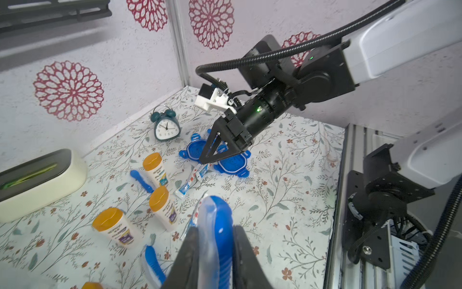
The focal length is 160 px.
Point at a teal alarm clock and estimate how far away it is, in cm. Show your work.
Pixel: (167, 129)
Opposite edges: (154, 125), (176, 118)
Span in pixels = sqrt((176 - 154)^2 + (125 - 118)^2) = 23 px
Physical span: about 7.0 cm
Depth = focal length * physical span / span in pixels = 160 * 7.0 / 23 = 48.7 cm
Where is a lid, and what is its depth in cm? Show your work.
Pixel: (108, 218)
Opposite edges: (101, 212), (113, 225)
Span in pixels = sqrt((113 - 101)^2 + (225 - 212)^2) = 18 px
Physical span: about 3.0 cm
Depth = focal length * physical span / span in pixels = 160 * 3.0 / 18 = 26.7 cm
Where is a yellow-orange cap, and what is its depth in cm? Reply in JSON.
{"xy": [159, 196], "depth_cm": 29.4}
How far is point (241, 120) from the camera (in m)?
0.276
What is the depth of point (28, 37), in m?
0.386
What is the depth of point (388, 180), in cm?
26.5
